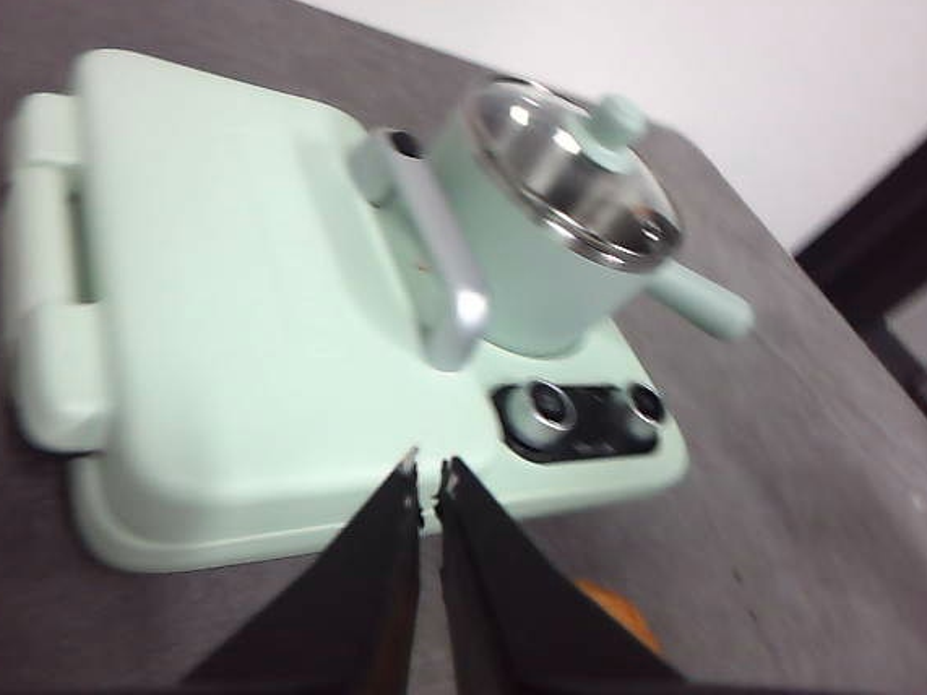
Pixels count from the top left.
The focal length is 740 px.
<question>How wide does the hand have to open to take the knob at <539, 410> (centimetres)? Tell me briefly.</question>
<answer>3.6 cm or so.</answer>
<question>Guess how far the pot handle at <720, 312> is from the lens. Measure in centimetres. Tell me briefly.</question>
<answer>48.2 cm, roughly.</answer>
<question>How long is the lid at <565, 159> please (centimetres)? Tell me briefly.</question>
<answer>around 14.5 cm</answer>
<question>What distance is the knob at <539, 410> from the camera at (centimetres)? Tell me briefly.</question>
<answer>Depth: 38.3 cm.</answer>
